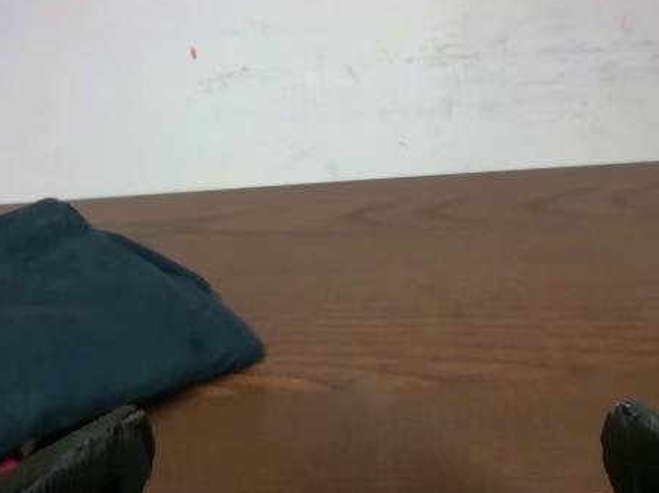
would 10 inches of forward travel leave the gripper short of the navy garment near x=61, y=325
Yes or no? No
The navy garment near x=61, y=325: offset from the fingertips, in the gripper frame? 8.3 inches left, 4.2 inches down and 7.6 inches forward
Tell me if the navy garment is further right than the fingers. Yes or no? No
